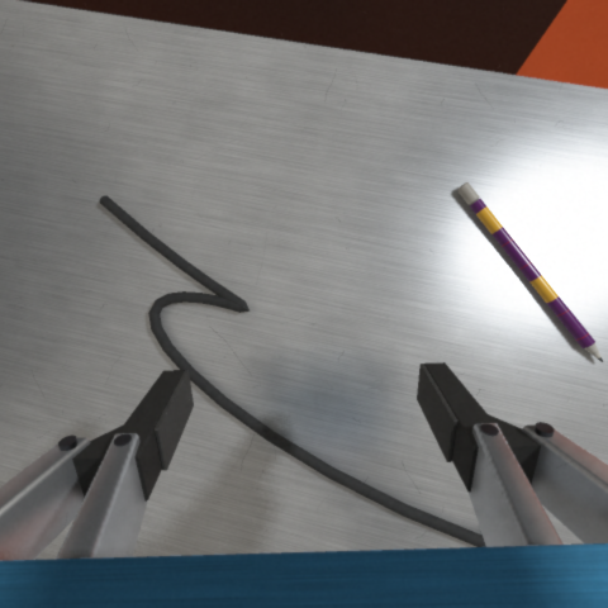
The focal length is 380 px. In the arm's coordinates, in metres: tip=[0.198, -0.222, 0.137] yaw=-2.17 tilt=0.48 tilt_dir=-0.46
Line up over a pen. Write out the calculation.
Pen: pixel (530, 270)
Where the gripper would land: (314, 368)
Gap right in the image ≈ 0.127 m
Gap up in the image ≈ 0.055 m
Image right, in the arm's axes = (cos(yaw), sin(yaw)) = (cos(-2.17), sin(-2.17)) = (-0.564, -0.826)
Image up, in the arm's axes = (-sin(yaw), cos(yaw)) = (0.826, -0.564)
Move = gap right × image right + gap up × image up = 0.127 × (-0.564, -0.826) + 0.055 × (0.826, -0.564) = (-0.026, -0.136) m
New position = tip + move = (0.198, -0.222) + (-0.026, -0.136) = (0.172, -0.358) m
Length of the move = √((-0.026)² + (-0.136)²) = 0.138 m
Already lined up (within 0.02 m)? 0.138 ≥ 0.02, so no
